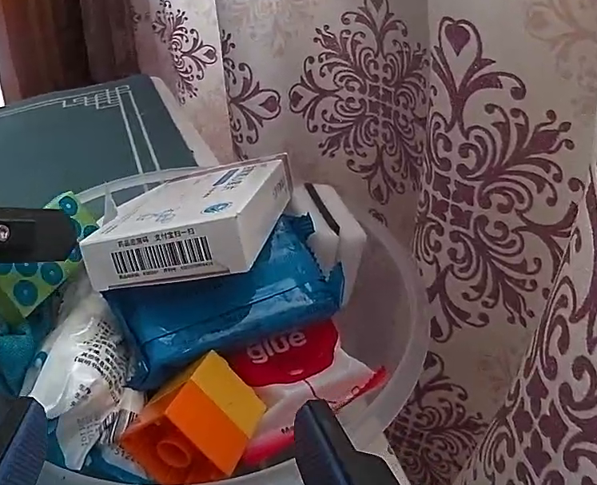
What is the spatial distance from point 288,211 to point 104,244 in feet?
0.293

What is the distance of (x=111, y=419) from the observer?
0.160 meters

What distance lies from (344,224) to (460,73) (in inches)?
3.54

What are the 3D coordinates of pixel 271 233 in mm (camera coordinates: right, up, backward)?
(-11, 4, -204)

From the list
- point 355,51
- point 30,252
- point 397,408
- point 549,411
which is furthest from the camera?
point 355,51

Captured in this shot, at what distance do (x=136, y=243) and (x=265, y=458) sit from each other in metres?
0.093

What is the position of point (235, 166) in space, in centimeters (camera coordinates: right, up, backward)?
(-2.9, 3.6, -23.2)

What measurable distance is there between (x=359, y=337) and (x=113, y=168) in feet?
0.848

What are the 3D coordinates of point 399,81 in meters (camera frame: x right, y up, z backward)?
(0.068, 0.101, -0.298)

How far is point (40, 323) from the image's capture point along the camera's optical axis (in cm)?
17.5

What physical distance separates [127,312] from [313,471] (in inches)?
4.21

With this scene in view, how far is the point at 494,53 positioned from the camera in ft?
0.534

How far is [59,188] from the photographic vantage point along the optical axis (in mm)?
360

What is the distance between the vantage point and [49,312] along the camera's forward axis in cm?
18.2

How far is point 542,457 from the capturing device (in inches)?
4.19

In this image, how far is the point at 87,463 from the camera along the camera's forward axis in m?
0.156

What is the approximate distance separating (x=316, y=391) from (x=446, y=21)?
14.8cm

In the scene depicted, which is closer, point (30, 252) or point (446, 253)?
point (30, 252)

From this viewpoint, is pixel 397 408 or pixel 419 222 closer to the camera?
pixel 397 408

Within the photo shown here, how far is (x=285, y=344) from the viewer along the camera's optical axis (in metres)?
0.198

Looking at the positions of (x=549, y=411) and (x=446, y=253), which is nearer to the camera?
(x=549, y=411)

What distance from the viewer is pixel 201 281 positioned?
186mm

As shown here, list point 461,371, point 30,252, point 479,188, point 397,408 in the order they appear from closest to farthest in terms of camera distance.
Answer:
point 30,252 < point 397,408 < point 479,188 < point 461,371
